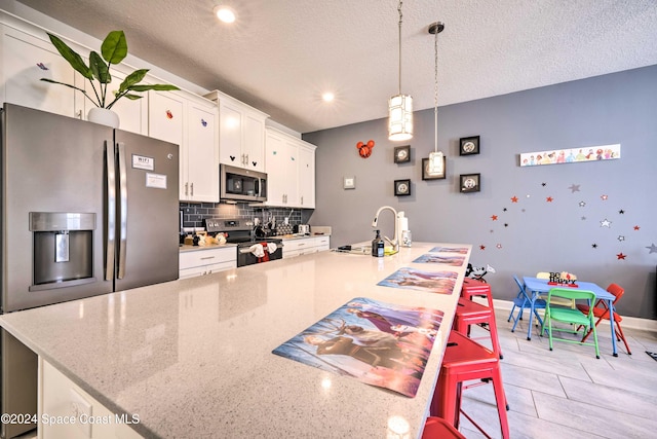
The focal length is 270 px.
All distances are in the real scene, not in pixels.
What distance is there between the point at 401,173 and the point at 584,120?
211 centimetres

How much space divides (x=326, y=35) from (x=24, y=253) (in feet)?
8.27

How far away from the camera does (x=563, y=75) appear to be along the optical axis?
2963mm

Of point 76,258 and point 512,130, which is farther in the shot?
point 512,130

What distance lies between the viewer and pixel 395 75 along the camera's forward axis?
291cm

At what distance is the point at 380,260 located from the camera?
6.17 ft

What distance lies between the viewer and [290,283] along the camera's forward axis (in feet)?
4.01

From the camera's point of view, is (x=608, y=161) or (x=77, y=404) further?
(x=608, y=161)

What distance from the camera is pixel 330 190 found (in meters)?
4.70

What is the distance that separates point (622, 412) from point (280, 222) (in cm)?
407

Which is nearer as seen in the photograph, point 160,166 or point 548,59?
point 160,166

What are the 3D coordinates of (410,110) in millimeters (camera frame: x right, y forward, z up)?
(528, 1732, 704)

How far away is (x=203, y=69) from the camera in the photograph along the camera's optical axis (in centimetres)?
279

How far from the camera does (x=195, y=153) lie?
9.24 ft

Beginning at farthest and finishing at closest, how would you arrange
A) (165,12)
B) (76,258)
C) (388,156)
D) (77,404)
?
(388,156) > (165,12) > (76,258) > (77,404)

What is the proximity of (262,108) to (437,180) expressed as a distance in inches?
106

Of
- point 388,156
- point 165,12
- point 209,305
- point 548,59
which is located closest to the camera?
point 209,305

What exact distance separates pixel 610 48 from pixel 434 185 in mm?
2052

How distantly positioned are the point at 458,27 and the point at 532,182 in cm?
213

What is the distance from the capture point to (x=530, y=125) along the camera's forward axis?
329cm

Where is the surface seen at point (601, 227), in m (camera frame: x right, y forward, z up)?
(3.04, 2.99, -0.09)

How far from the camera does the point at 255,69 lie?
9.16ft

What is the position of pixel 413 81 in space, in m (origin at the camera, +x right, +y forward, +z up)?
(0.96, 3.05, 1.57)
